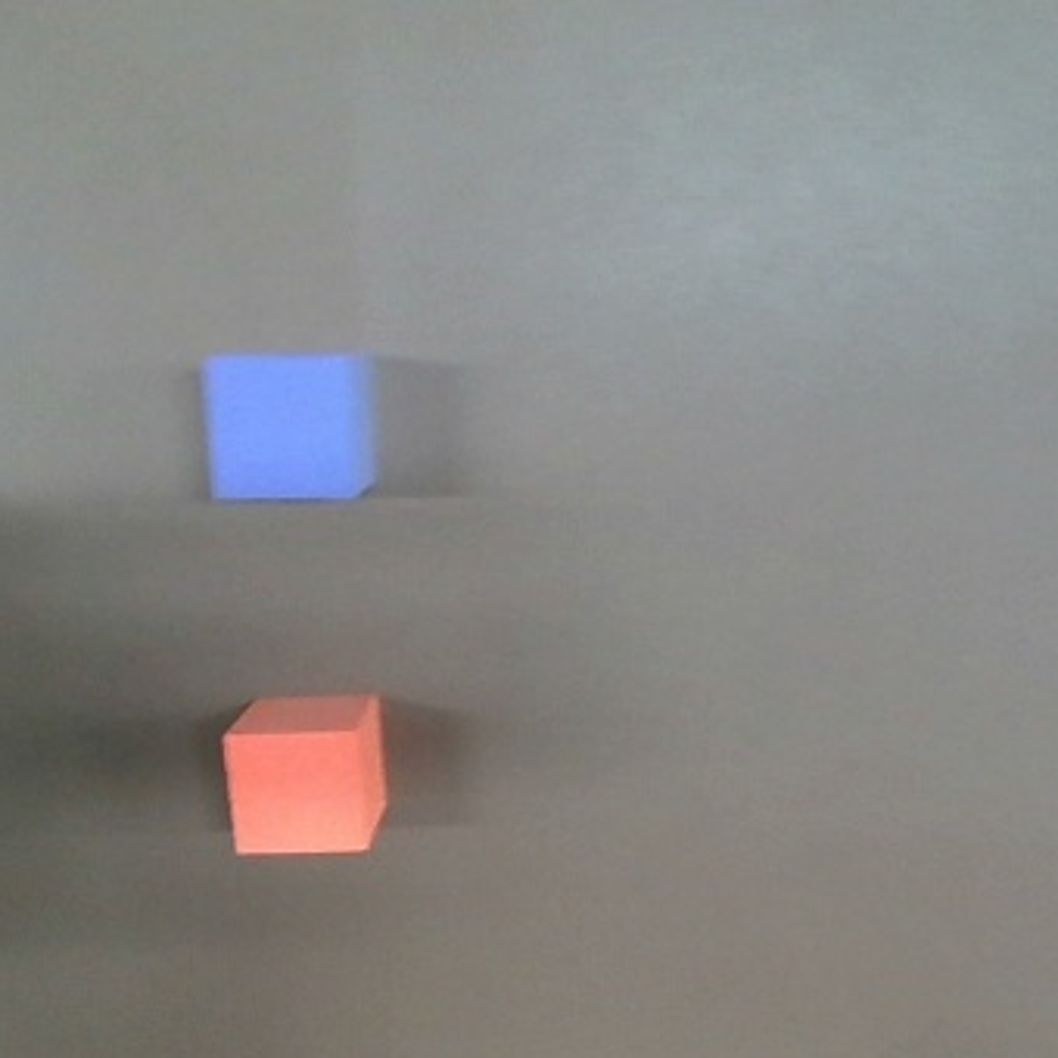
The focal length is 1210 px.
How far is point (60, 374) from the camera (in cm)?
56.6
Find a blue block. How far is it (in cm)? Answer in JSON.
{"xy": [290, 418], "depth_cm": 51.7}
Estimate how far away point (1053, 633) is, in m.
0.607
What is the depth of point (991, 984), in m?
0.668
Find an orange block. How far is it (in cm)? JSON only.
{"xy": [306, 757], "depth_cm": 56.2}
